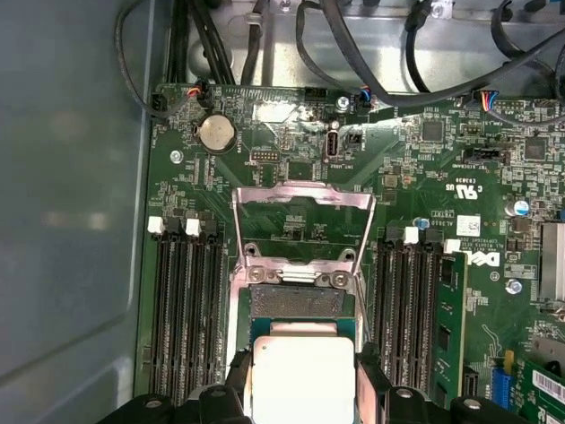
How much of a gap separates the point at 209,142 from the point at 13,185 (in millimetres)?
104

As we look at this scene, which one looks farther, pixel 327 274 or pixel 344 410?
pixel 327 274

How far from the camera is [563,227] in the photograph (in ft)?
0.622

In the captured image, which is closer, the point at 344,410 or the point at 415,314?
the point at 344,410

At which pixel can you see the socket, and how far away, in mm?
(298,301), 197 mm

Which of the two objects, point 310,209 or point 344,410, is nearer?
point 344,410

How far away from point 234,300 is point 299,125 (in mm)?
108

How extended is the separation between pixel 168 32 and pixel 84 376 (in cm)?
20.2

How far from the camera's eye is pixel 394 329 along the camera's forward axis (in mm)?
197

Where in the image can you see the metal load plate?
(301, 198)

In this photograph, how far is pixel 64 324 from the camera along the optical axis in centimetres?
14.3

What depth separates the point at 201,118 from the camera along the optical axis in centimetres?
20.5

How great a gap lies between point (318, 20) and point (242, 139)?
9.3 cm

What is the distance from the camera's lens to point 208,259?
0.665 ft

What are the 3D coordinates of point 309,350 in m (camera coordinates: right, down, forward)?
(0.012, 0.058, 0.148)

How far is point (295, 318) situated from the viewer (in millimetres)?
156

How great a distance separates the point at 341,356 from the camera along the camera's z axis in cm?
14.7

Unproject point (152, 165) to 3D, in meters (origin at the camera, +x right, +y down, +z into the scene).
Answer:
(-0.077, -0.027, 0.209)

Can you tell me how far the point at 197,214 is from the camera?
0.206 metres
